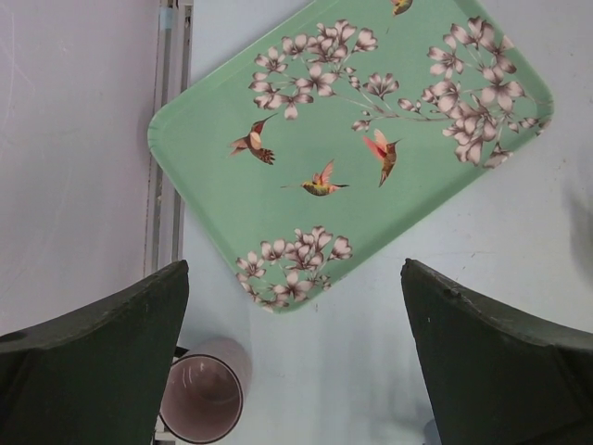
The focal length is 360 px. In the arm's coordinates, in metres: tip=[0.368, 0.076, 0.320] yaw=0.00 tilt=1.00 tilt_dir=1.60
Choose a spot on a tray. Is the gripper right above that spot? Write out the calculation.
Tray: pixel (278, 213)
Spot straight below the gripper: (311, 267)
Error right in the image ≈ -0.041 m
Error up in the image ≈ 0.068 m
Image right, in the arm's axes = (cos(yaw), sin(yaw)) = (cos(0.00), sin(0.00)) = (1.000, 0.000)
Image up, in the arm's axes = (-sin(yaw), cos(yaw)) = (0.000, 1.000)
Move = error right × image right + error up × image up = -0.041 × (1.000, 0.000) + 0.068 × (0.000, 1.000) = (-0.041, 0.068) m
New position = tip + move = (0.368, 0.076) + (-0.041, 0.068) = (0.327, 0.144) m
Distance to move = √((-0.041)² + 0.068²) = 0.079 m
Lined up (within 0.02 m)? 0.079 ≥ 0.02, so no
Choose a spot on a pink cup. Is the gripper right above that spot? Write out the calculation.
Pink cup: pixel (202, 400)
Spot straight below the gripper: (311, 267)
Error right in the image ≈ -0.125 m
Error up in the image ≈ -0.150 m
Image right, in the arm's axes = (cos(yaw), sin(yaw)) = (cos(0.00), sin(0.00)) = (1.000, 0.000)
Image up, in the arm's axes = (-sin(yaw), cos(yaw)) = (0.000, 1.000)
Move = error right × image right + error up × image up = -0.125 × (1.000, 0.000) + (-0.150) × (0.000, 1.000) = (-0.125, -0.150) m
New position = tip + move = (0.368, 0.076) + (-0.125, -0.150) = (0.243, -0.074) m
Distance to move = √((-0.125)² + (-0.150)²) = 0.195 m
Lined up (within 0.02 m)? 0.195 ≥ 0.02, so no
